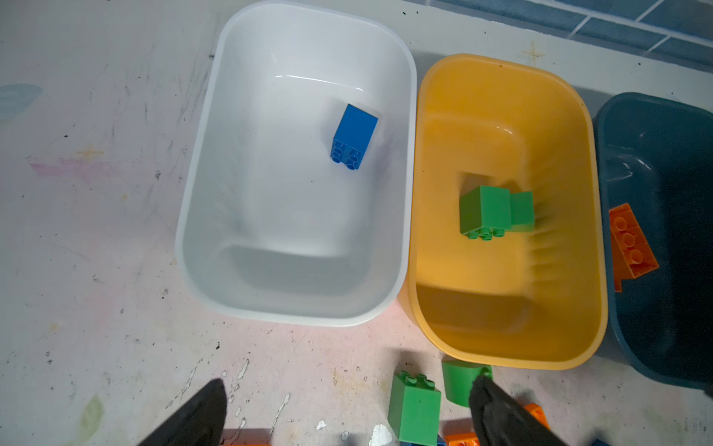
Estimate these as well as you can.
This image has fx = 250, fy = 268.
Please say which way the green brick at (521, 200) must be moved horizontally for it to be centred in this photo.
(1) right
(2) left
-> 2
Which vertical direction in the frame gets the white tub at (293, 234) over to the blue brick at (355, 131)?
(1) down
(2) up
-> 2
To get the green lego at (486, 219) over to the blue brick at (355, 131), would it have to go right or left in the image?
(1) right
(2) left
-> 2
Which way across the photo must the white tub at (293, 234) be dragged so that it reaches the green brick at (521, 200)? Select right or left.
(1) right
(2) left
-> 1
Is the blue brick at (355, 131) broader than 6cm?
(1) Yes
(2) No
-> 2
